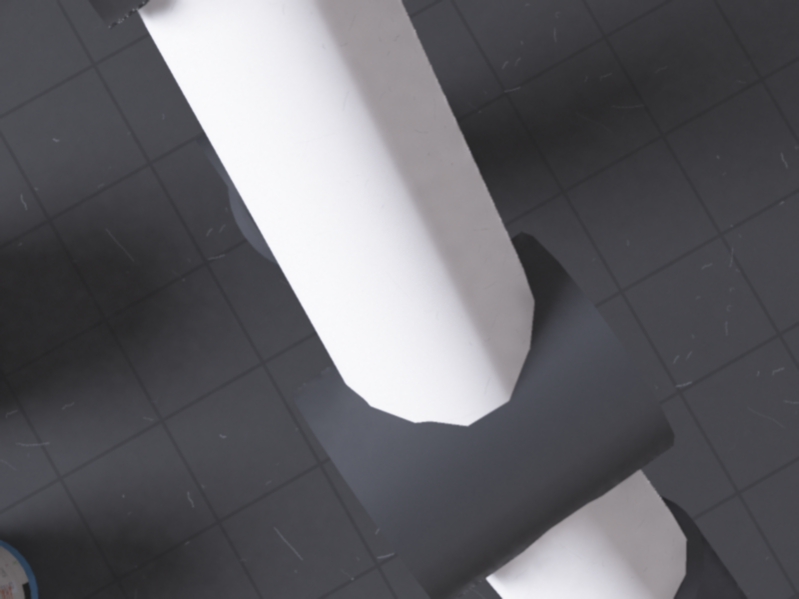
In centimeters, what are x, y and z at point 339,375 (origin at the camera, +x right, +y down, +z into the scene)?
(-1.4, 1.8, 41.2)

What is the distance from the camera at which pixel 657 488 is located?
0.829m

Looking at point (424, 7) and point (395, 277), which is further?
point (424, 7)

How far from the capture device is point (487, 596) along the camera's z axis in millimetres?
826

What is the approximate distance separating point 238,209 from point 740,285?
241 mm

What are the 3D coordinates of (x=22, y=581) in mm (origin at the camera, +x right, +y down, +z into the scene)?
(-172, 128, 799)

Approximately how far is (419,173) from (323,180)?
21 mm

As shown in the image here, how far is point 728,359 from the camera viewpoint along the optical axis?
0.833 metres

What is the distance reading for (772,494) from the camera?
82.9 cm

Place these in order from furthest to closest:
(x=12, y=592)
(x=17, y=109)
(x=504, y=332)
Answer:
(x=17, y=109) > (x=12, y=592) > (x=504, y=332)

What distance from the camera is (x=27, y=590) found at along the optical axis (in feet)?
2.638

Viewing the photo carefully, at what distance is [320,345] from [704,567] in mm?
397

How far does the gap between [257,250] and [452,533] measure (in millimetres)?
422

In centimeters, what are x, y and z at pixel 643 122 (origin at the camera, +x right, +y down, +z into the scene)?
(11.7, -8.5, 84.1)

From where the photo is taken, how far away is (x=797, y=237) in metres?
0.837

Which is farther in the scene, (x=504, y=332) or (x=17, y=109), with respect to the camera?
(x=17, y=109)

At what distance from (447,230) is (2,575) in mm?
461

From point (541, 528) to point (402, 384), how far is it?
0.052m

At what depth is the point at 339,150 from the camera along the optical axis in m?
0.351

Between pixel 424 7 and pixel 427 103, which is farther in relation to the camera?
pixel 424 7

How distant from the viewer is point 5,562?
2.592 feet

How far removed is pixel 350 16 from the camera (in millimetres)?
341

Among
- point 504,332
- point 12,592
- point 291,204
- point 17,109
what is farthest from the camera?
point 17,109
